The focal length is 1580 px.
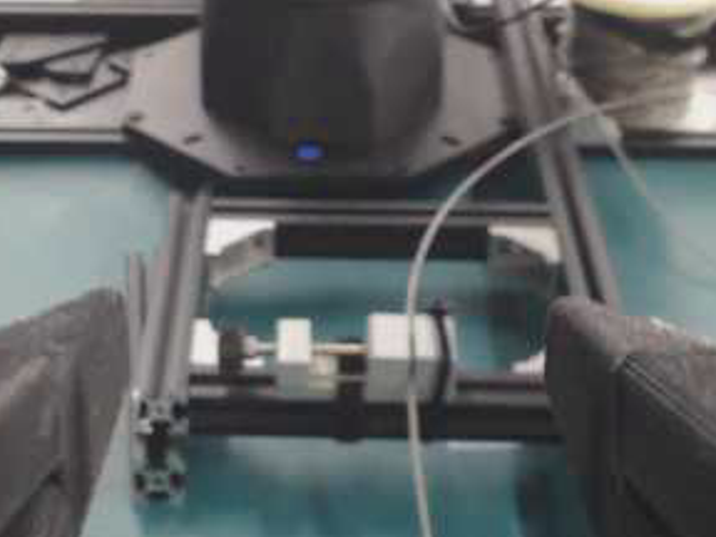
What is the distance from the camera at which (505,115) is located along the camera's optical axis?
0.787 m

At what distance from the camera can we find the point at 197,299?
0.612m

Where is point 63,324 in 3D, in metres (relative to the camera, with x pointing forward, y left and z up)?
(0.147, 0.028, -0.005)

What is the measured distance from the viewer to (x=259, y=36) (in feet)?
2.407

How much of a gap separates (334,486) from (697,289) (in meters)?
0.214

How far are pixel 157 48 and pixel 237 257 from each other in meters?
0.225

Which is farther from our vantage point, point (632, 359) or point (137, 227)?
point (137, 227)

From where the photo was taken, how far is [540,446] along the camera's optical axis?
595 mm

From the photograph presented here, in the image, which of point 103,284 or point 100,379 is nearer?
point 100,379

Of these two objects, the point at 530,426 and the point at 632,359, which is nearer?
the point at 632,359

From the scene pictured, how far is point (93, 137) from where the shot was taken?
0.787m

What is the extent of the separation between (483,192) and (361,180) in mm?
60

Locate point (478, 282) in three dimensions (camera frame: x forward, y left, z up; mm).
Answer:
(693, -53, -6)

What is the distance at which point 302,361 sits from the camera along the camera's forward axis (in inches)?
21.81

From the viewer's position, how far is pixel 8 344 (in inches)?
5.47

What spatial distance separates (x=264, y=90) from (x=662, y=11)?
212mm

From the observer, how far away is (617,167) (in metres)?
0.796

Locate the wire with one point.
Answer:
(426, 503)
